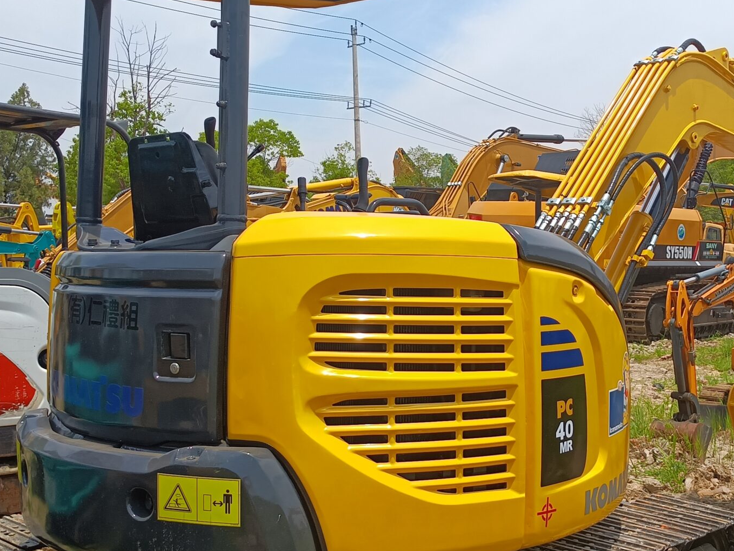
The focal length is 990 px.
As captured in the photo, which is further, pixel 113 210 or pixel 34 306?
pixel 113 210

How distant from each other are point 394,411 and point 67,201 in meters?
4.34

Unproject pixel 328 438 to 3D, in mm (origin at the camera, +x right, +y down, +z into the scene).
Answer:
(-104, 457, 2780)

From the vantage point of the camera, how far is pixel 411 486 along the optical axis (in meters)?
2.85

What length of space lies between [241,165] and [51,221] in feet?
51.1

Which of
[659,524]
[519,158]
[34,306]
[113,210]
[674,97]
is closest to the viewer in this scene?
[659,524]

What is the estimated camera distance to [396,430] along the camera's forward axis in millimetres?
2848

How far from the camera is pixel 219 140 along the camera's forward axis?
2.98 meters

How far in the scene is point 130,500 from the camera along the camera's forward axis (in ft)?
9.64

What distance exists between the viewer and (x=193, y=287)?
2893 millimetres

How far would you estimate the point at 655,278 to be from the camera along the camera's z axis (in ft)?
53.5

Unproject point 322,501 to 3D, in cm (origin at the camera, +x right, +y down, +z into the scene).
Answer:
(-12, 63, 278)

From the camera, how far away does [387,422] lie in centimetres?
286

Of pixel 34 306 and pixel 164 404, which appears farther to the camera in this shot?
pixel 34 306

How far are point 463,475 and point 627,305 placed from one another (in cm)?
1258

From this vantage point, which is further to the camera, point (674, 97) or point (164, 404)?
point (674, 97)

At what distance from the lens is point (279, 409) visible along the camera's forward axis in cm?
277

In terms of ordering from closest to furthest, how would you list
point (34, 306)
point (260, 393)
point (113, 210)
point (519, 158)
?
point (260, 393), point (34, 306), point (113, 210), point (519, 158)

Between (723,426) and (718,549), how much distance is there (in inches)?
146

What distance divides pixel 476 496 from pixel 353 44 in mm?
33235

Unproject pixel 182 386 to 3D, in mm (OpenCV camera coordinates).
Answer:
(-522, 318, 2890)

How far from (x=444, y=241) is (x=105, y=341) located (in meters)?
1.08

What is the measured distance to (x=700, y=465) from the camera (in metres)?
6.74
